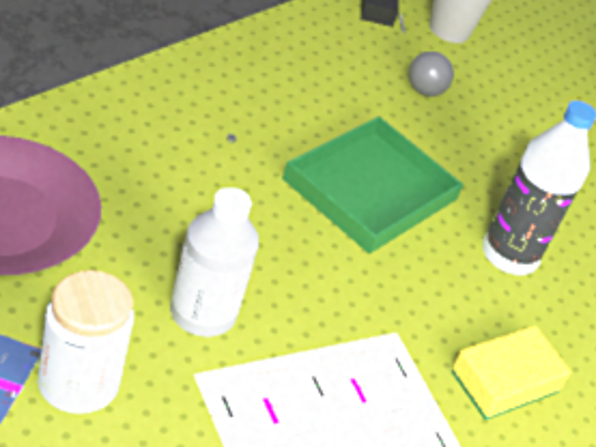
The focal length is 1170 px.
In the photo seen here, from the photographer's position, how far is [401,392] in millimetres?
1109

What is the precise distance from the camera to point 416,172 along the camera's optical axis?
1336 mm

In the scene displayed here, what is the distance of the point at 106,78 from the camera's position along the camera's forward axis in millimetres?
1333

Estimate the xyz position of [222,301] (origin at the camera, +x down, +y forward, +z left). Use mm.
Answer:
(71, 1075, 67)

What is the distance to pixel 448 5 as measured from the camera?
150.7 centimetres

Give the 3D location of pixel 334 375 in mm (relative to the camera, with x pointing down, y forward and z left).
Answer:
(143, 1106, -35)

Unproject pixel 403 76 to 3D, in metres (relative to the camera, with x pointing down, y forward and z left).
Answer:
(-0.186, 1.468, -0.133)

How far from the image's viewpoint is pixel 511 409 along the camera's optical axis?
1117 mm

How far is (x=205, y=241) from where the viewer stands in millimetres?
1035

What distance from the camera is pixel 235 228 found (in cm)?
103.1

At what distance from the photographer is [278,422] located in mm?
1055

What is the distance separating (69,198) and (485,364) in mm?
435

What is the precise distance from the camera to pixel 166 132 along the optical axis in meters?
1.293
